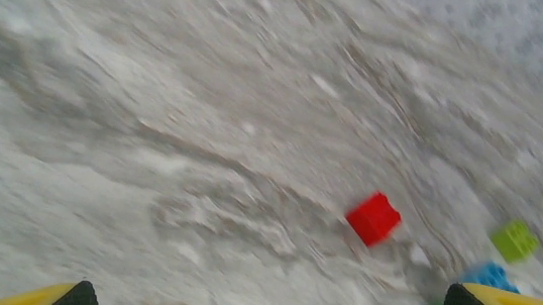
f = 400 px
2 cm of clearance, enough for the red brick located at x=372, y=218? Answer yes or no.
No.

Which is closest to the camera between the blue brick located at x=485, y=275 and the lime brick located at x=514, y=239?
blue brick

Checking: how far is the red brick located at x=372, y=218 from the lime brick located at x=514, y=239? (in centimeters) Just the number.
17.6

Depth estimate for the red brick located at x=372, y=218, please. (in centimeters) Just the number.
30.5

